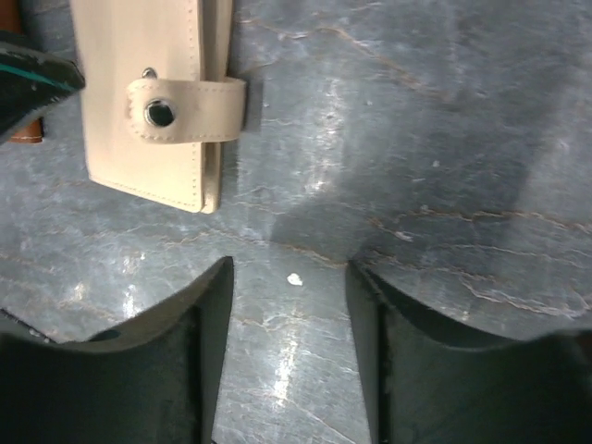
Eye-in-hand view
A stop to keep the brown wallet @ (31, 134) from being dragged toward the gripper should go on which side of the brown wallet, left or right, in the camera's view?
right
If the brown wallet were moved to the opposite side of the gripper, would it then be to the left of the gripper from the camera's view?
no
In a selfie-style mirrored version of this photo, is the card holder @ (161, 102) on the right side?
yes
